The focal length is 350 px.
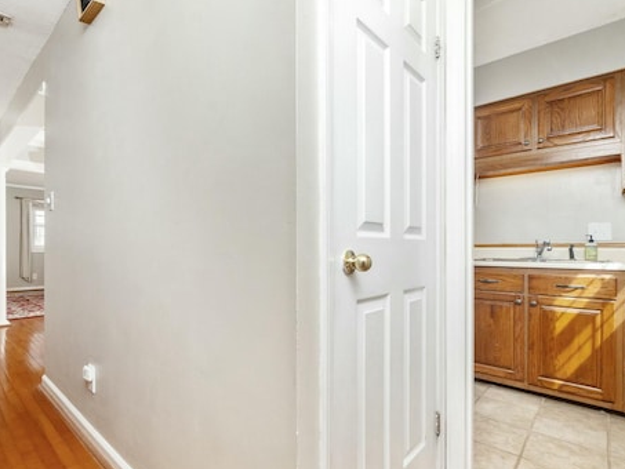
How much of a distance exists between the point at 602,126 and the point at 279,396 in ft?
9.26

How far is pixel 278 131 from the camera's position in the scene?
867 mm

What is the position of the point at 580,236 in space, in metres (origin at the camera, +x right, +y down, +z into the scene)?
(1.90, 0.03, 2.75)

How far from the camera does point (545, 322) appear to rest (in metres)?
2.35

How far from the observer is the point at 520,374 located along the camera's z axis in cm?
241

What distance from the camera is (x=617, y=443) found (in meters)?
1.83

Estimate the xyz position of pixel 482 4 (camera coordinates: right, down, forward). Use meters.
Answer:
(0.99, -1.35, 2.30)

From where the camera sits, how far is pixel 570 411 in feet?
7.12

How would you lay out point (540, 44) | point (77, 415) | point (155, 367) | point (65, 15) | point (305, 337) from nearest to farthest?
point (305, 337) → point (155, 367) → point (77, 415) → point (65, 15) → point (540, 44)

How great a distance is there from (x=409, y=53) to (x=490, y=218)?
2312 millimetres

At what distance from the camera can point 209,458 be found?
3.25 ft

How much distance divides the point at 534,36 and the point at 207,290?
2885 mm

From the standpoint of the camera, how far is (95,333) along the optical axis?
1.62 m

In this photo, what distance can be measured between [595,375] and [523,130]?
174cm

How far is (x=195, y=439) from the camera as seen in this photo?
1035 mm

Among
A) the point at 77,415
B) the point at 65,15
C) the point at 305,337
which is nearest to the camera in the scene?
the point at 305,337

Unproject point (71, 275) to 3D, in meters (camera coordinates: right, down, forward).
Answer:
(-1.39, 0.24, 1.89)

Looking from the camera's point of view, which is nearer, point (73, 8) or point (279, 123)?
point (279, 123)

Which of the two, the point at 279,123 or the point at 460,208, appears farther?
the point at 460,208

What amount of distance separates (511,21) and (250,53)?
230cm

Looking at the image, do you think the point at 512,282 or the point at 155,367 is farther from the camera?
the point at 512,282

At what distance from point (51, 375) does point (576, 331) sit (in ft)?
10.9

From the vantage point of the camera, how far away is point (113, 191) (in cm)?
152
